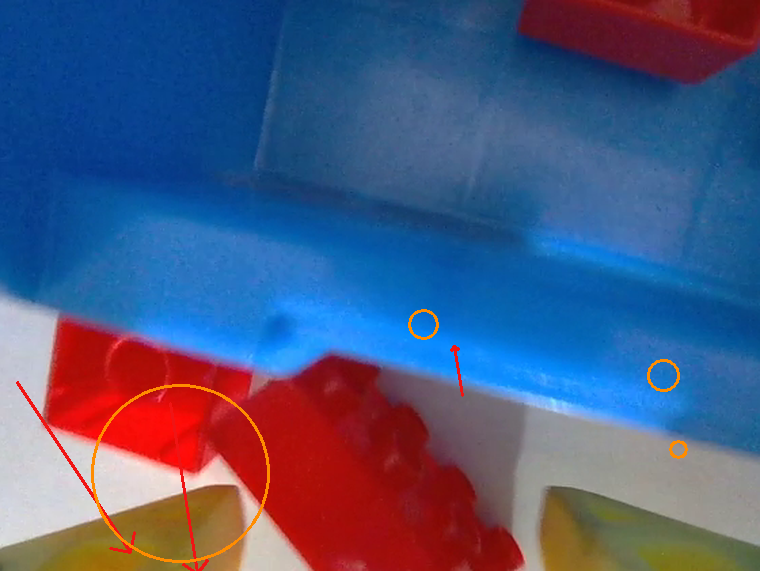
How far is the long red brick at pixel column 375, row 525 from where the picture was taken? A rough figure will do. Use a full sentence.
In camera coordinates, the long red brick at pixel column 375, row 525 has a depth of 85mm.

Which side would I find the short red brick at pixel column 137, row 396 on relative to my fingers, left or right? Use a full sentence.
The short red brick at pixel column 137, row 396 is positioned to the gripper's left.

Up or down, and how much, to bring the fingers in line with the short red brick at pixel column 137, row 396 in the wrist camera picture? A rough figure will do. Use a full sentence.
In the gripper frame, the vertical correction needed to align with the short red brick at pixel column 137, row 396 is 18mm up.

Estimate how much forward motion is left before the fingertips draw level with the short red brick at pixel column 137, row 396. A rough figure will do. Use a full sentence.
Moving straight along its axis, the tool tip reaches the level of the short red brick at pixel column 137, row 396 after 10mm.

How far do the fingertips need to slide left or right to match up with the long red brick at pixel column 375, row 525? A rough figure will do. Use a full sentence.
The TCP must translate sideways to align with the long red brick at pixel column 375, row 525, by 3mm to the left.

